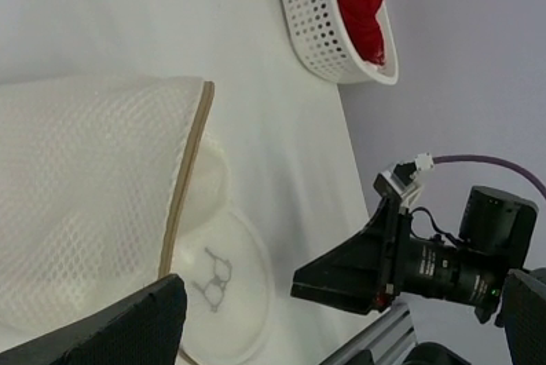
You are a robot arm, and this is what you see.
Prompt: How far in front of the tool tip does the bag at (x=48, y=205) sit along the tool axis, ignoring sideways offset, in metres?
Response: Looks like 0.11 metres.

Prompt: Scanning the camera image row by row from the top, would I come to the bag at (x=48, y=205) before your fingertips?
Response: Yes.

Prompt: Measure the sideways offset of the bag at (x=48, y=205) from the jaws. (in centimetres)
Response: My estimate is 16 centimetres to the left.

